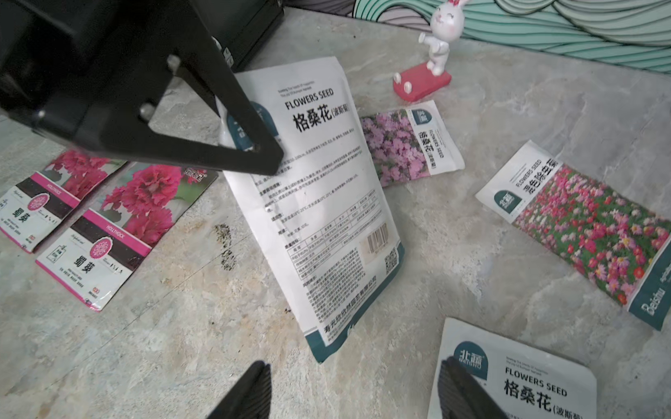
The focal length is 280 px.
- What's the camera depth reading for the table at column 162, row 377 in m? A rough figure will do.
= 0.24
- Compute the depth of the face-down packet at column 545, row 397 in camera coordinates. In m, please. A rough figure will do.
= 0.20
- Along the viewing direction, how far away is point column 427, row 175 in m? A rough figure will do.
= 0.31
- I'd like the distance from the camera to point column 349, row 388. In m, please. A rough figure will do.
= 0.22
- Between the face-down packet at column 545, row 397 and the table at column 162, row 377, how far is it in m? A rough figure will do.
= 0.31
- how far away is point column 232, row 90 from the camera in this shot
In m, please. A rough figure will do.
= 0.14
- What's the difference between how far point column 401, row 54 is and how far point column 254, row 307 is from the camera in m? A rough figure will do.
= 0.17
